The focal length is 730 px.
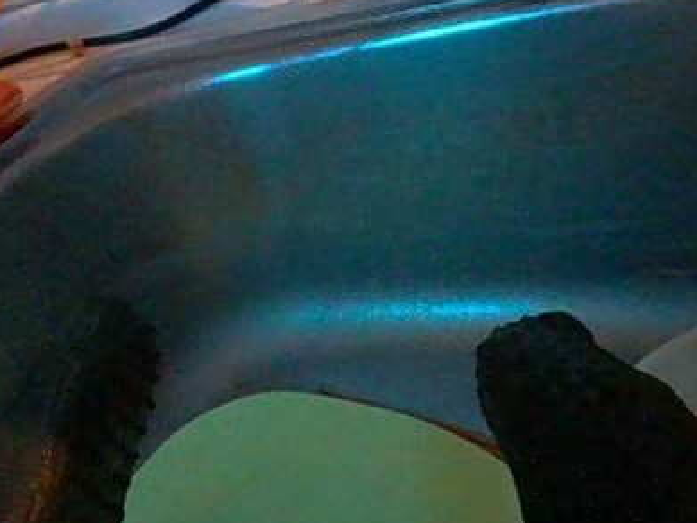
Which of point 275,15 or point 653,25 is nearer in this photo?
point 653,25

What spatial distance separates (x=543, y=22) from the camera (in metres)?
0.319

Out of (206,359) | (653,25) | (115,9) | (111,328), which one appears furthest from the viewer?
(115,9)

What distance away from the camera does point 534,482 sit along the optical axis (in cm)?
8.6

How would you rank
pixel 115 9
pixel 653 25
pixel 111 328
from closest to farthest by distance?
pixel 111 328 → pixel 653 25 → pixel 115 9

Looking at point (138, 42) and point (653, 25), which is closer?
point (653, 25)

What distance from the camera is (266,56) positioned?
35.7 cm

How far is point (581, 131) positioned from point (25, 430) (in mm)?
320

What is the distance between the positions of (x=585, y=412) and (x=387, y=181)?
0.306m

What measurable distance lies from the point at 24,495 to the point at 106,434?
16 millimetres

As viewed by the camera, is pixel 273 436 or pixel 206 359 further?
pixel 206 359

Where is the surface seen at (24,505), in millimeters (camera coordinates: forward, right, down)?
(57, -28, 21)

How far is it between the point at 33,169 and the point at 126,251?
0.063 meters

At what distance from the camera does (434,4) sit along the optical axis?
342 millimetres

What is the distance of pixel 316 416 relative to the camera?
0.321 metres

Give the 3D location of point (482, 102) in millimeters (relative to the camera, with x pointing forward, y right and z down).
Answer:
(346, 62, -74)

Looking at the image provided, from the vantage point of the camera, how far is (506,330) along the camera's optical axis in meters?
0.102

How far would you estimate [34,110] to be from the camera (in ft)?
1.154

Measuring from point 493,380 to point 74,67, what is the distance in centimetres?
39.0

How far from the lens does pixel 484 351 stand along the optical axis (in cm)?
10.3

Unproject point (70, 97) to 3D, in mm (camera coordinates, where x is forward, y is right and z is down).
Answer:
(362, -145, -86)

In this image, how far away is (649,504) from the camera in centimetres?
6.7

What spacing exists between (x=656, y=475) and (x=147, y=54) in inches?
14.77
